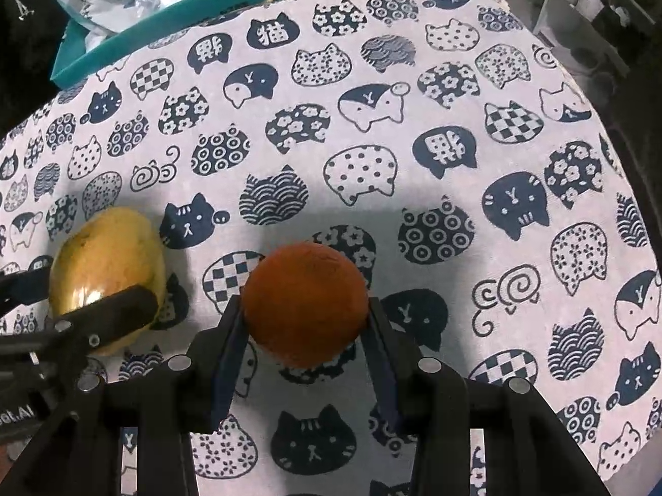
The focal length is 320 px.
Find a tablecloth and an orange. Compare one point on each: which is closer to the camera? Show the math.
Tablecloth: pixel (419, 66), depth ~ 18.5 cm
Orange: pixel (305, 304), depth ~ 9.8 cm
Compare the depths: 9.8 < 18.5
Closer to the camera: orange
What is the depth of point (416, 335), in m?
0.139
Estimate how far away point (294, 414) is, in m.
0.133
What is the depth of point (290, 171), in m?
0.183
